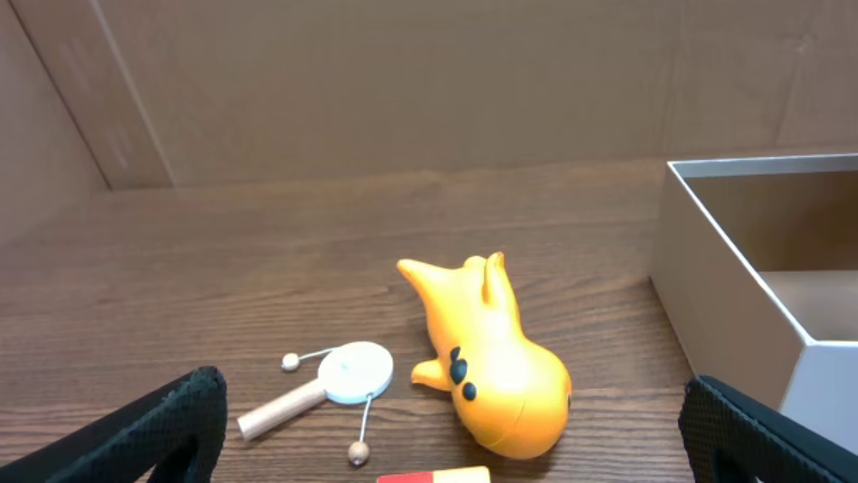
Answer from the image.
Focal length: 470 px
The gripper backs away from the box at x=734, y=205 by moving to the left.
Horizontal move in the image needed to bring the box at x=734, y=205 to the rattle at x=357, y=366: left.
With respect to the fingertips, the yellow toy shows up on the right side of the frame.
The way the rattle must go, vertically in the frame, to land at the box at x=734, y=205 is up.
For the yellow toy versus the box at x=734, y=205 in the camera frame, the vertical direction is down.
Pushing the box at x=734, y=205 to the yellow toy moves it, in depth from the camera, closer
